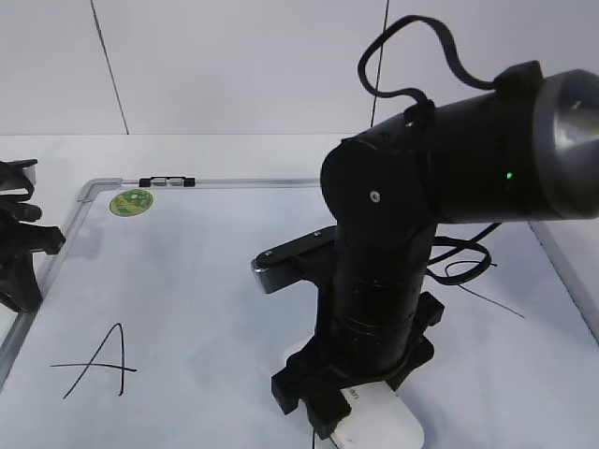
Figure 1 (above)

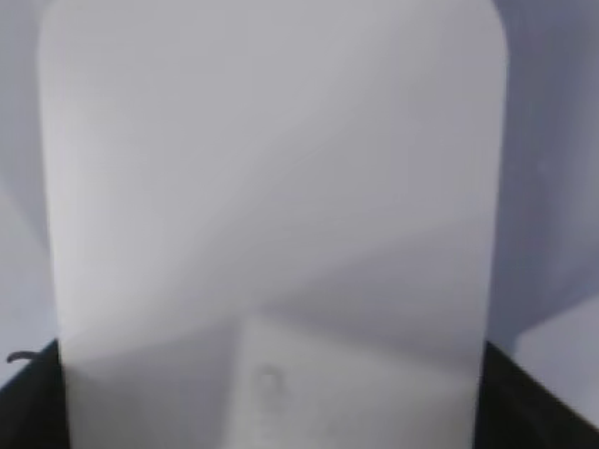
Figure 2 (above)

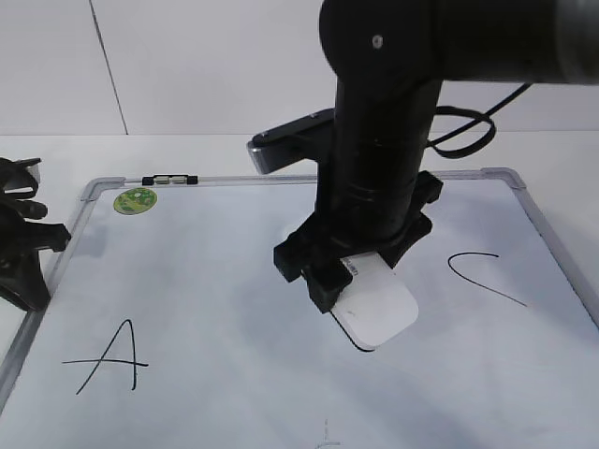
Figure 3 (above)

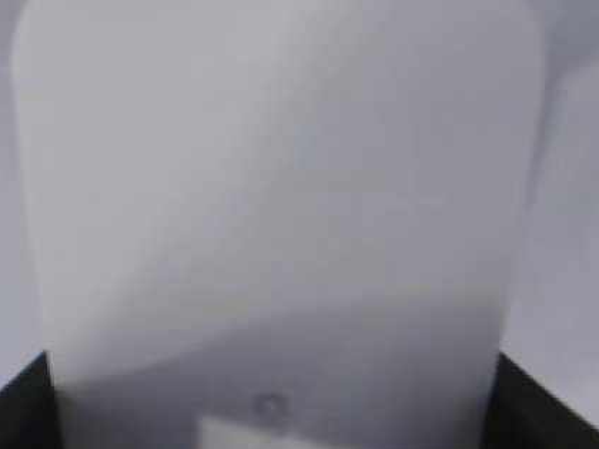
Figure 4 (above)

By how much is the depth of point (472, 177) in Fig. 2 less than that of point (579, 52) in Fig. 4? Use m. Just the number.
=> 0.107
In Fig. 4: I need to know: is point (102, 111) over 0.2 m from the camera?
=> no
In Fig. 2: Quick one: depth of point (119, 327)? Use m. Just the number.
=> 0.096
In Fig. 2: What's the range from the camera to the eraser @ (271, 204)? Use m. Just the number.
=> 0.091
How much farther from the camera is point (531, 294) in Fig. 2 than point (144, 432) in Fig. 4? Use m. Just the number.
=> 0.038
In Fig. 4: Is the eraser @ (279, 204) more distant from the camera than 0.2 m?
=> no
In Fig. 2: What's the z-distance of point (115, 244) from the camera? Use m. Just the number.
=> 0.093
